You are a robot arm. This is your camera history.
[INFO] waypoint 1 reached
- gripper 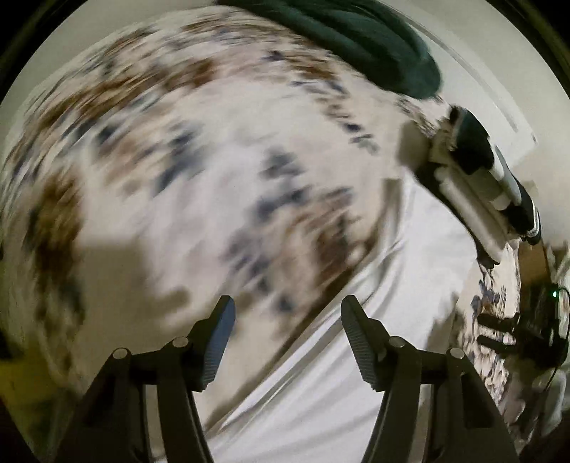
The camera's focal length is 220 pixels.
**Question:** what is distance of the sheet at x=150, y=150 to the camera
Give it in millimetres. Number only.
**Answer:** 258

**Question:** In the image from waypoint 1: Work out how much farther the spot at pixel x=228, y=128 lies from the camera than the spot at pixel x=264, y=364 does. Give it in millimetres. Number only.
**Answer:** 98

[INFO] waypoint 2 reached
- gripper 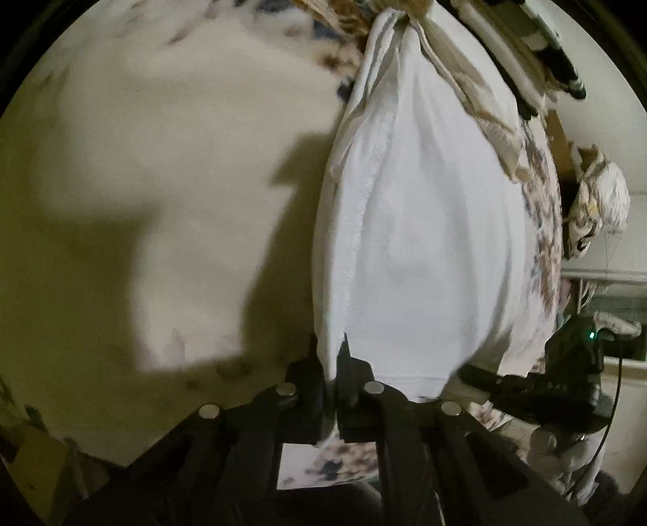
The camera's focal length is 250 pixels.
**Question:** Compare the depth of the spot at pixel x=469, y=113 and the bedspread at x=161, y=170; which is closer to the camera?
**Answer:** bedspread at x=161, y=170

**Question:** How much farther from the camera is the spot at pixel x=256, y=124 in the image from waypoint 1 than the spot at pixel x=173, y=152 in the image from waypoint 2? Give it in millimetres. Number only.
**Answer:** 252

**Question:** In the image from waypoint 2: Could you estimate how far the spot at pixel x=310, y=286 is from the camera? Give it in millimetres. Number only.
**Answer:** 120

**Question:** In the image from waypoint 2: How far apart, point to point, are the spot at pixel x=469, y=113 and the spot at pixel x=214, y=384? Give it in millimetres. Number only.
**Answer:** 267

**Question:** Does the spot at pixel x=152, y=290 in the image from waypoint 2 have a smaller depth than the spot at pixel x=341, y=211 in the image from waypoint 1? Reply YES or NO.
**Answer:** YES

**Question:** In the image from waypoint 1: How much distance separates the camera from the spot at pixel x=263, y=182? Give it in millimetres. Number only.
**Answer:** 296

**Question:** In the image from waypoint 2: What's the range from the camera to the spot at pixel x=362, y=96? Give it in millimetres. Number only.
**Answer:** 108

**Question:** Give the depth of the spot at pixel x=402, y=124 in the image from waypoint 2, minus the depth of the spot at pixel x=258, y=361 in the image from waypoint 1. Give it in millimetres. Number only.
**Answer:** -99

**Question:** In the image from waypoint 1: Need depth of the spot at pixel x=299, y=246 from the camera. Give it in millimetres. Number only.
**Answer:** 277

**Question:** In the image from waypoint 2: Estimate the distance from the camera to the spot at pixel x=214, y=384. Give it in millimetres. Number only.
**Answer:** 103

